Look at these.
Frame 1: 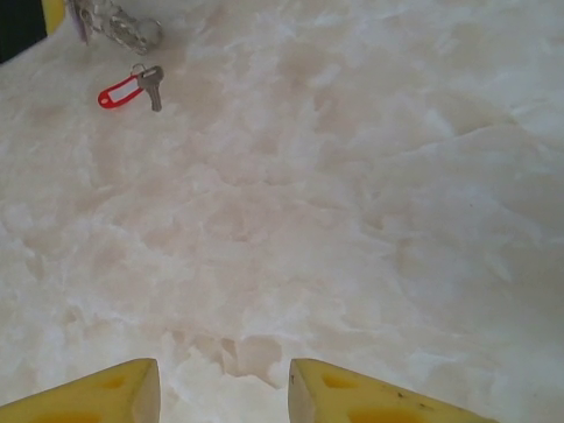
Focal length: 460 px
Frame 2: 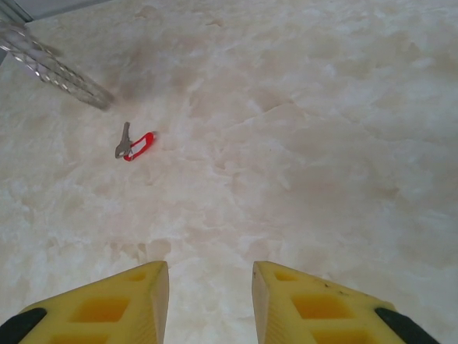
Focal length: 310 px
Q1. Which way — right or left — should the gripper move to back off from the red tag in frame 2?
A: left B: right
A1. B

